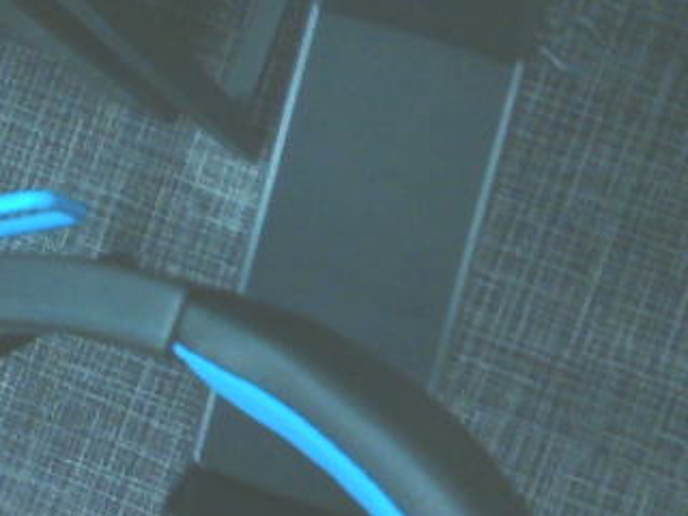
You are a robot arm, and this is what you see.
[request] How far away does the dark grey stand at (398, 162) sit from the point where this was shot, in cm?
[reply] Around 22.6 centimeters.
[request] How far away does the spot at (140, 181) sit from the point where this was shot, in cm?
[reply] Around 88.7 centimeters.
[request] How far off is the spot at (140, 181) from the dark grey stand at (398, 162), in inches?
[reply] Around 26.7 inches.
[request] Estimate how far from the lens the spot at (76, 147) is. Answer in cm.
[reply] Around 88.8 centimeters.
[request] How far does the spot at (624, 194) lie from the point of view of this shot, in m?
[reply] Around 0.862 meters.
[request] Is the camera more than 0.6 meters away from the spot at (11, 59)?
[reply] Yes.
